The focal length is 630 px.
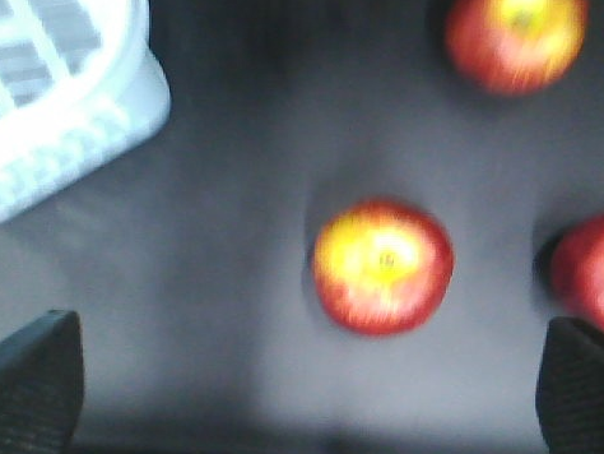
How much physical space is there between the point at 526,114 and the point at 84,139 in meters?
0.27

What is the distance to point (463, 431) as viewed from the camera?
39.2 centimetres

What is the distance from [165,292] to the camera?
0.41 meters

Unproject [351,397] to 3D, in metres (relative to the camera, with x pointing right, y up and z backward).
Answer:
(0.031, -0.106, -0.398)

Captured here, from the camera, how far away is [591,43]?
0.41 metres

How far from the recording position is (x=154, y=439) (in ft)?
1.31

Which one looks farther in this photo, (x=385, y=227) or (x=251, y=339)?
(x=251, y=339)

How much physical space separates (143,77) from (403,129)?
0.555ft

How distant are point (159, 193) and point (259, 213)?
0.219ft

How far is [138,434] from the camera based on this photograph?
40.1cm

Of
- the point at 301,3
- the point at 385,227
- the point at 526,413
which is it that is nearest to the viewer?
the point at 385,227

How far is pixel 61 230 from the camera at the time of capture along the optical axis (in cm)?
41.8

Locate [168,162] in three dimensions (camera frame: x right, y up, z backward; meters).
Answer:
(-0.087, 0.042, -0.418)

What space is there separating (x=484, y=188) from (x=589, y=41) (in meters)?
0.12

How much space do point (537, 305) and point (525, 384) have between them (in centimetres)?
4.9

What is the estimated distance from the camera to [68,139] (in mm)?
338

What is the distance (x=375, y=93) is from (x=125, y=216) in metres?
0.18

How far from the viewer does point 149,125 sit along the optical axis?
393 mm

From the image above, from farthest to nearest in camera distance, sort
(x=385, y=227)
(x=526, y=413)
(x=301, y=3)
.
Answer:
(x=301, y=3)
(x=526, y=413)
(x=385, y=227)

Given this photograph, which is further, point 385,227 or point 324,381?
point 324,381

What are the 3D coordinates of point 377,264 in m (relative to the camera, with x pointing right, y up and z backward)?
(0.039, -0.020, -0.327)

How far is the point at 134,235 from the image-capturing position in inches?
16.34
